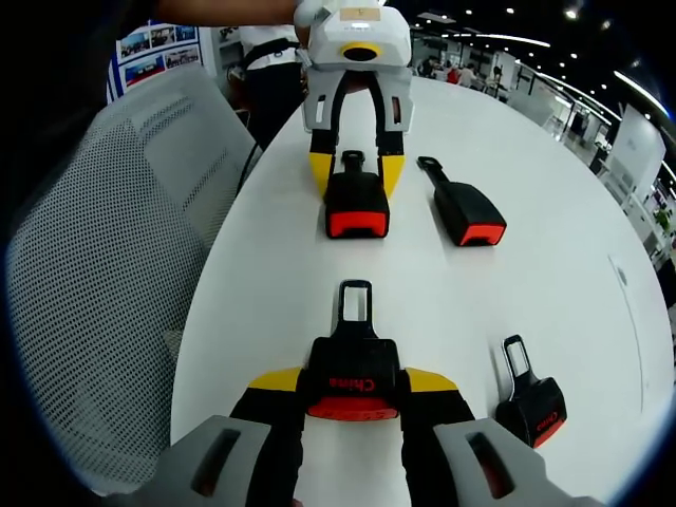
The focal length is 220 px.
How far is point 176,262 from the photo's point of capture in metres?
0.18

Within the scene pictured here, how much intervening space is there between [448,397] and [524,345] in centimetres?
10.2

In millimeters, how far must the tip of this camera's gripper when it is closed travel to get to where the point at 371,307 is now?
40

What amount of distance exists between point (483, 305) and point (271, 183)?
0.25 m

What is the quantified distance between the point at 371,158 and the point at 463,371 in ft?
0.86

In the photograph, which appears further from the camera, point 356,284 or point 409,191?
point 409,191

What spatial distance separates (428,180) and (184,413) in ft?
1.10

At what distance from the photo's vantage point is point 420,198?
22.5cm

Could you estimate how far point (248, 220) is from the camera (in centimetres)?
20.8

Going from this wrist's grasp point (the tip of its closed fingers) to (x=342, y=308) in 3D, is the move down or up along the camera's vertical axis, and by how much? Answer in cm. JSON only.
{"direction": "up", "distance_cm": 3.0}

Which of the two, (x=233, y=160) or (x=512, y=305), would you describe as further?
(x=233, y=160)

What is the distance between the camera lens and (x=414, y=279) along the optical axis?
16.7cm

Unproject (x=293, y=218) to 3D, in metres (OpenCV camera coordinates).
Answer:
(-0.050, -0.042, 0.207)

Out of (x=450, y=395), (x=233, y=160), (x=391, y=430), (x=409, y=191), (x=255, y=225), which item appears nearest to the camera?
(x=450, y=395)

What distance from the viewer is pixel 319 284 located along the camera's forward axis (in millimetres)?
166

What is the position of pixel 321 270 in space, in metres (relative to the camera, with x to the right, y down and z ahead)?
(-0.018, 0.007, 0.172)

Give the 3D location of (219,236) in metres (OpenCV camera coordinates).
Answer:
(-0.126, -0.026, 0.198)

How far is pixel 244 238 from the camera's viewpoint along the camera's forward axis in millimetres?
194

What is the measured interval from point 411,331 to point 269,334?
0.10 meters

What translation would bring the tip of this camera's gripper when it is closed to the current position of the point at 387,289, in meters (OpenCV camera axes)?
(0.027, -0.041, 0.037)

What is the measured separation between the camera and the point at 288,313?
0.499ft

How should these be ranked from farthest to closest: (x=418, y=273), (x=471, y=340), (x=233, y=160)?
(x=233, y=160) → (x=418, y=273) → (x=471, y=340)

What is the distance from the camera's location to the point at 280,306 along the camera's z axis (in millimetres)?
155

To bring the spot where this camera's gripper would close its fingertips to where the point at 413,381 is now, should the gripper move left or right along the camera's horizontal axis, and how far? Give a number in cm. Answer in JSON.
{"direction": "right", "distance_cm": 2.7}

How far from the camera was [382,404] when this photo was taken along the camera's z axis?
92 mm

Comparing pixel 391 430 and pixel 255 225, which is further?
pixel 255 225

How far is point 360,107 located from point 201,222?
0.44m
